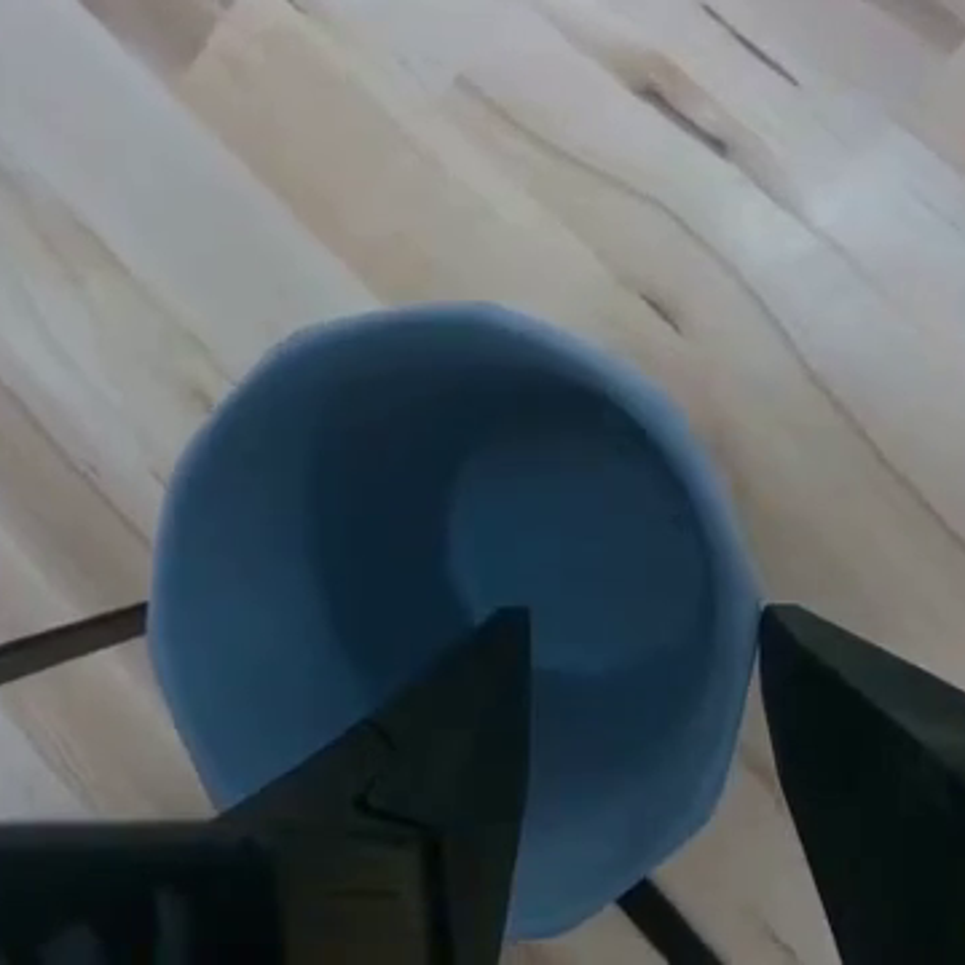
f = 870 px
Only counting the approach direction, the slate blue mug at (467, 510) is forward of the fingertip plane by 6.7 cm.
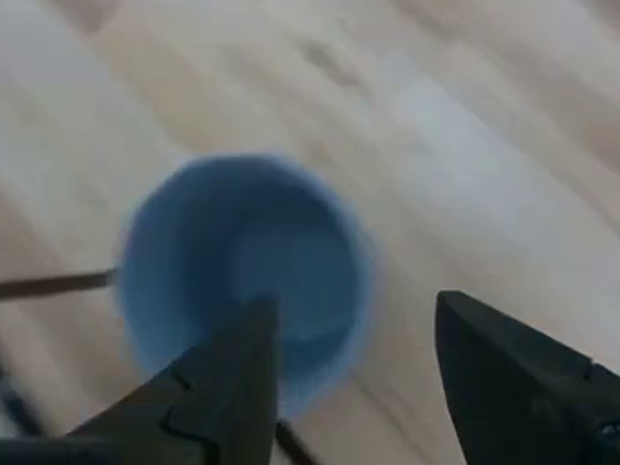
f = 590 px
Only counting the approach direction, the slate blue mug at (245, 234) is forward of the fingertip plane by 15.6 cm.
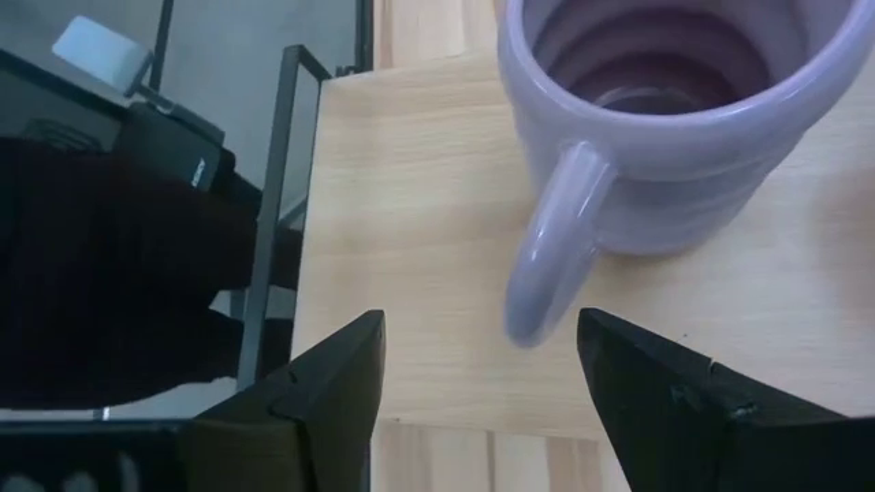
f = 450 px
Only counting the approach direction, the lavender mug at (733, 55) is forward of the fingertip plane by 6.3 cm.
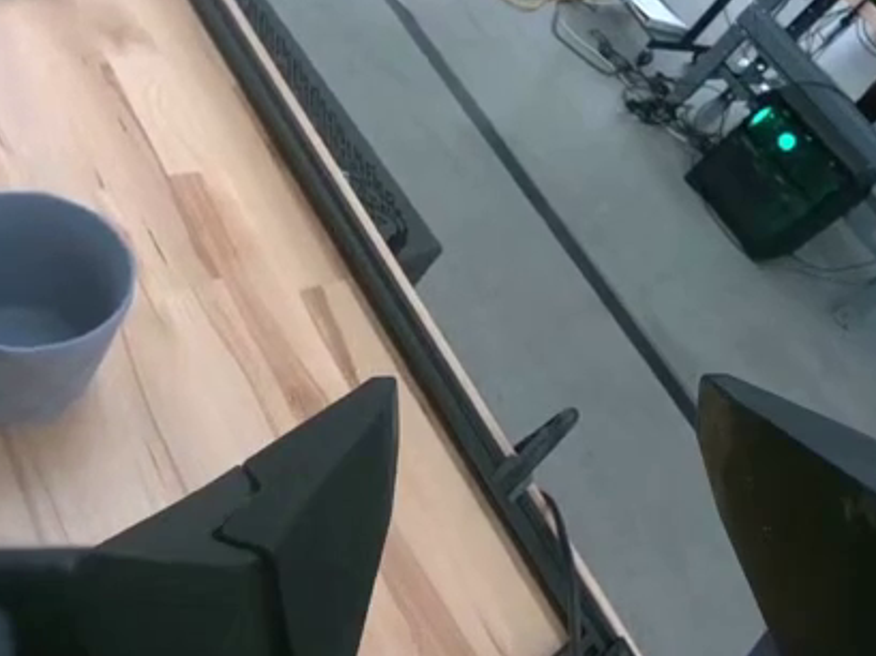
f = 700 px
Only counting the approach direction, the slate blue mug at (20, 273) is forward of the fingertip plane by 23.8 cm.
